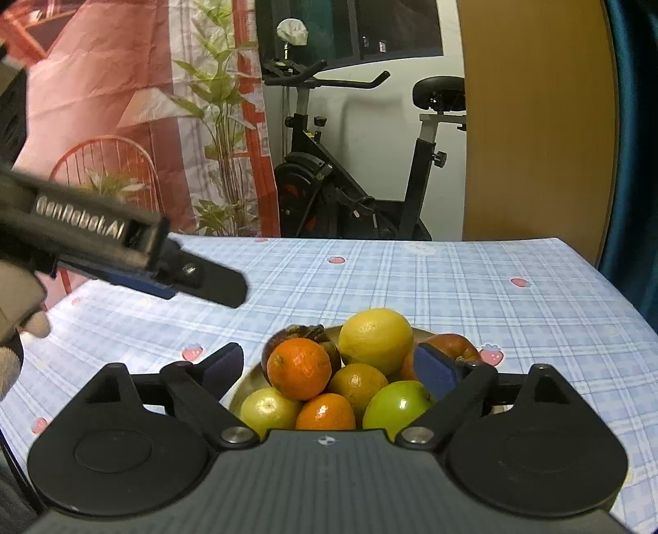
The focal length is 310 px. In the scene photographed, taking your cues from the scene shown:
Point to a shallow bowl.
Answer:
(242, 392)

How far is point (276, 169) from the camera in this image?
1310mm

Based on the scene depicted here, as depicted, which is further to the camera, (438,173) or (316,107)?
(316,107)

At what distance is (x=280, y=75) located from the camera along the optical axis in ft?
3.27

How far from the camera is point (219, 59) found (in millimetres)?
862

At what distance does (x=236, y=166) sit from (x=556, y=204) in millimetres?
1017

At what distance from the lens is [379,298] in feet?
1.12

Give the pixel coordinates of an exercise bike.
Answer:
(341, 185)

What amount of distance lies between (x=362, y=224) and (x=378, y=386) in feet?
3.28

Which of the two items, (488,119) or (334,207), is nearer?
(488,119)

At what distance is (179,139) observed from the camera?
0.87 metres

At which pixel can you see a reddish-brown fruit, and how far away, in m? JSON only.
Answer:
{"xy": [452, 345], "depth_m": 0.175}

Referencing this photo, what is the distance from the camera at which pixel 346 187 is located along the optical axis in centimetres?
112.0

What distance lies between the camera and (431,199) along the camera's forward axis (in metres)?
1.17

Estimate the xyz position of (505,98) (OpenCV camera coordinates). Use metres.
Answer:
(0.318, -0.306, 0.412)

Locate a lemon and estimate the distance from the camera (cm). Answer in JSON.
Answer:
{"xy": [376, 341], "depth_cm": 20.8}

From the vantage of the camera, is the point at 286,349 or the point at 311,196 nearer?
the point at 286,349

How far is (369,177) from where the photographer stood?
133.7 centimetres

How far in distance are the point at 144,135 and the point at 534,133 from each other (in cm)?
101.8

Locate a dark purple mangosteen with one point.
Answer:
(302, 331)

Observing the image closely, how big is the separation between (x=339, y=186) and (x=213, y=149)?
0.49 m

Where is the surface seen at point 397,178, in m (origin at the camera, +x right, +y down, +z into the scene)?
(0.305, -0.396, 1.245)

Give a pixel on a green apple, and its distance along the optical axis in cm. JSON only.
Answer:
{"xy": [395, 405], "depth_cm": 14.0}
